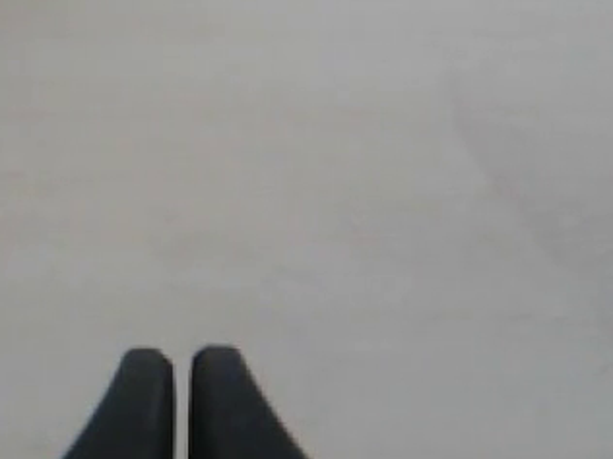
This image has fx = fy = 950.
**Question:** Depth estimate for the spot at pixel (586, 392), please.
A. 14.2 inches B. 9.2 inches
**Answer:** A. 14.2 inches

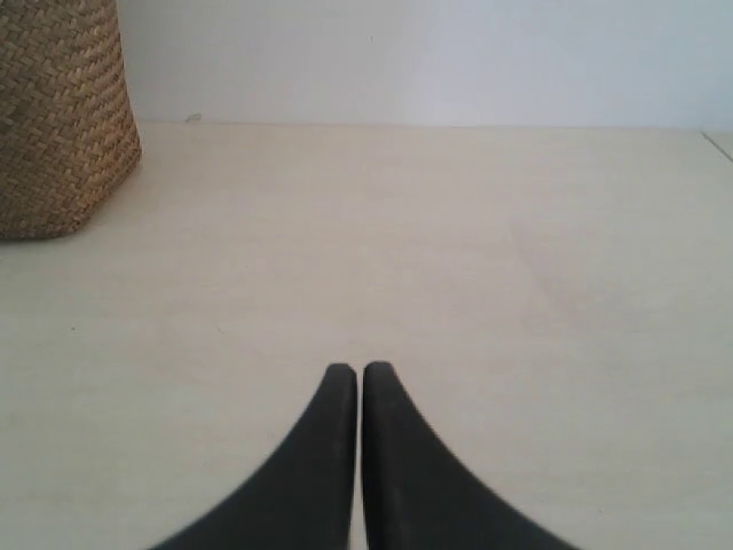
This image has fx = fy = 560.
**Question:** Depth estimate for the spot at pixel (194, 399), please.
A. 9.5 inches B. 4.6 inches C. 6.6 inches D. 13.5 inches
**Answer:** D. 13.5 inches

